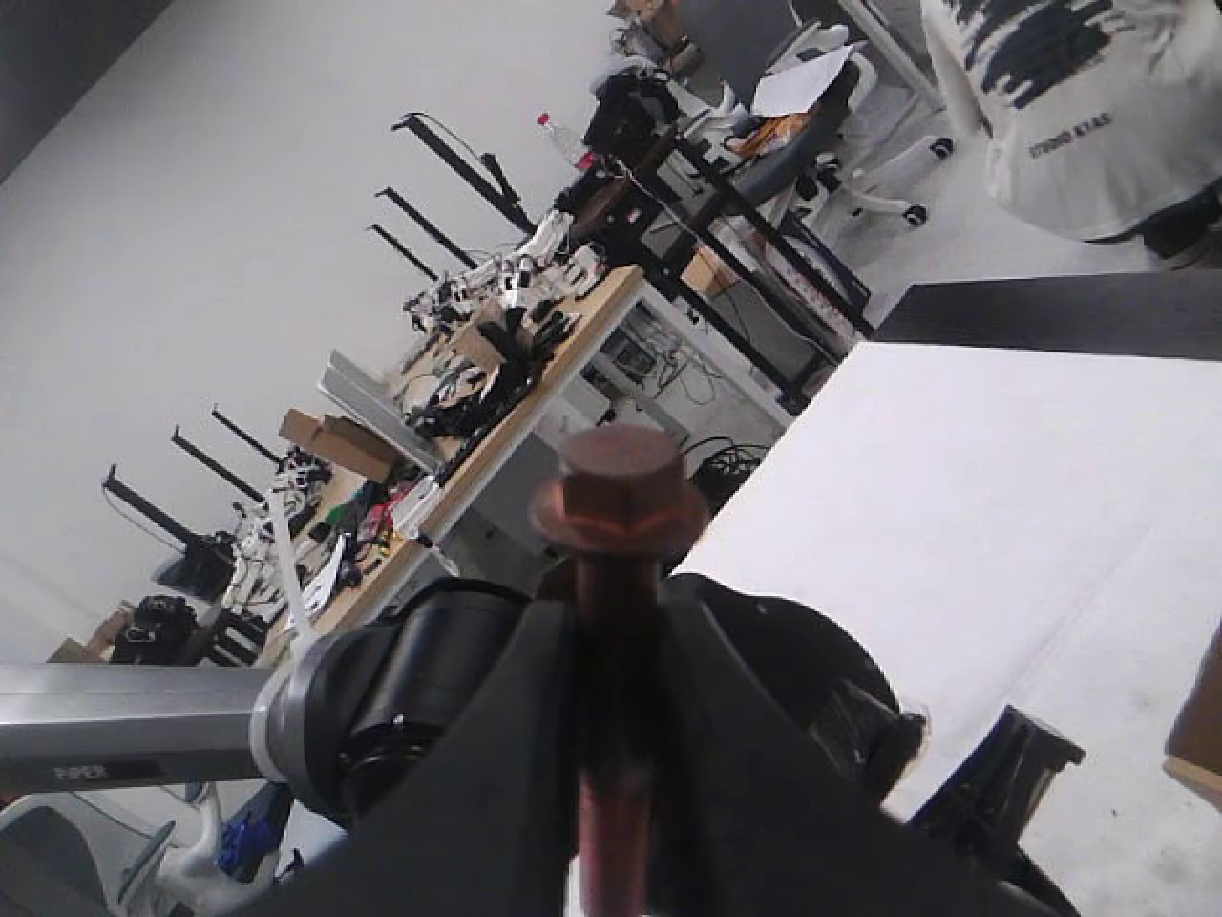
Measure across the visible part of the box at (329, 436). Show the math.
Actual size ≈ 28.8 cm
Edge pixels: (284, 416), (394, 465)
Size in pixels = sqrt((394 - 284)^2 + (465 - 416)^2) = 120 px
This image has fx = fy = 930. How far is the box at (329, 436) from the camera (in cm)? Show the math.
Distance = focal length * actual size / size in pixels = 930 * 28.8 / 120 = 223.2 cm
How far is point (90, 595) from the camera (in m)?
4.900
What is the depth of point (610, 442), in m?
0.102
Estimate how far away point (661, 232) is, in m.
2.311
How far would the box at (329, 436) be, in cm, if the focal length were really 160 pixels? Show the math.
Distance = focal length * actual size / size in pixels = 160 * 28.8 / 120 = 38.4 cm
